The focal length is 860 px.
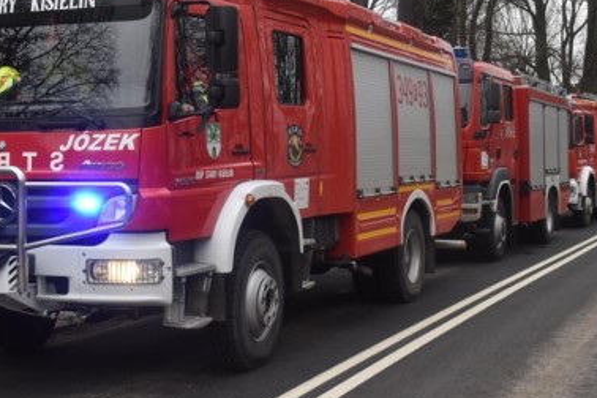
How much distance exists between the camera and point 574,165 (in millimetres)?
18938

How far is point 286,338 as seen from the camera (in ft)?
25.7

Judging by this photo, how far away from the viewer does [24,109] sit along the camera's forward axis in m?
5.73

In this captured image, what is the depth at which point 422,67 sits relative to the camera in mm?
10107

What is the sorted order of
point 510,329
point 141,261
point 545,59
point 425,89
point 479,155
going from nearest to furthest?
1. point 141,261
2. point 510,329
3. point 425,89
4. point 479,155
5. point 545,59

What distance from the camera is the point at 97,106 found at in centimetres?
562

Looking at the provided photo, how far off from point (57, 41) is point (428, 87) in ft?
18.0

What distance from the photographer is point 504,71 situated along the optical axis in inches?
570

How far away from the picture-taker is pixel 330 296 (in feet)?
34.4

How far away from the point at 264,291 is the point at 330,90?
2.08 metres

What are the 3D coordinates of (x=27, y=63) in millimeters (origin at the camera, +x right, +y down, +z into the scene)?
(-1839, -919, 5867)

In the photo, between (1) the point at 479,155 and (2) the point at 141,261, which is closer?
(2) the point at 141,261

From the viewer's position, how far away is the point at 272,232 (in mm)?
6957

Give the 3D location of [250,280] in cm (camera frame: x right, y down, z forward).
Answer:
(-36, 60, 644)

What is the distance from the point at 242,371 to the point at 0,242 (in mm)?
2003

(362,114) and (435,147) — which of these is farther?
(435,147)

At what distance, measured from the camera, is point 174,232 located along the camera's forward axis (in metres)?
5.60

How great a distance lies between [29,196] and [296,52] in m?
2.68

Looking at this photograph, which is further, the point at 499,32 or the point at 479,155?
the point at 499,32

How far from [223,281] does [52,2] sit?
7.36ft

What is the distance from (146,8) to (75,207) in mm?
1375

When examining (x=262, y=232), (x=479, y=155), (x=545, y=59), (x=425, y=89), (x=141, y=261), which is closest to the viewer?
(x=141, y=261)

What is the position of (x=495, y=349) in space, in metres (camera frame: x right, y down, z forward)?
(1.67, 1.28, 7.30)
